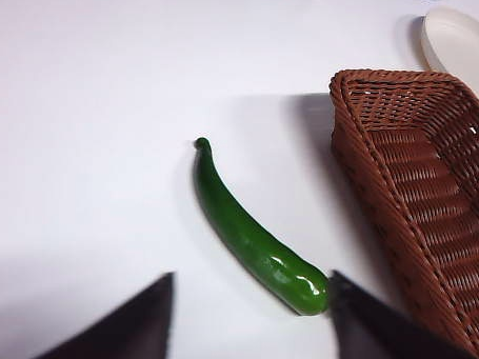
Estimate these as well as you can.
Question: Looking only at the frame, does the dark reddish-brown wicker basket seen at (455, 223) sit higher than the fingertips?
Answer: yes

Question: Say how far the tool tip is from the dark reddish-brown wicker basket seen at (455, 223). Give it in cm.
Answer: 36.6

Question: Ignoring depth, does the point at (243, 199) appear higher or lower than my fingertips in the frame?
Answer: higher

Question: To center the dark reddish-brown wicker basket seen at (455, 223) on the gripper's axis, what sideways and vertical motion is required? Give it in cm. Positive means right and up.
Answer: [18.9, -11.3]

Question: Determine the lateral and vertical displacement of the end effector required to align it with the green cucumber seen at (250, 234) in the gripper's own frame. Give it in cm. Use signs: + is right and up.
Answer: [-0.1, -7.1]

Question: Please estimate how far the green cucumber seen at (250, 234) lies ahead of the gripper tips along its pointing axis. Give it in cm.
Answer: 18.2

